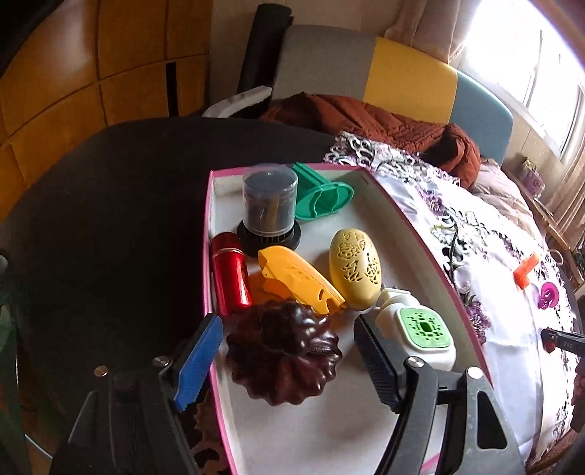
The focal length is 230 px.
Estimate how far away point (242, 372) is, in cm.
10.5
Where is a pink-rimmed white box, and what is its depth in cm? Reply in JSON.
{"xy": [340, 431], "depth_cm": 10.9}
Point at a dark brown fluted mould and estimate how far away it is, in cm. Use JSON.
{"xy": [283, 353], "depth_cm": 10.2}
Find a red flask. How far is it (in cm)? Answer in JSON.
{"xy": [228, 259], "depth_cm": 15.8}
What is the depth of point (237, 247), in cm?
16.8
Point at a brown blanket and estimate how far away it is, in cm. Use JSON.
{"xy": [448, 147], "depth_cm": 50.9}
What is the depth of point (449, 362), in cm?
9.5
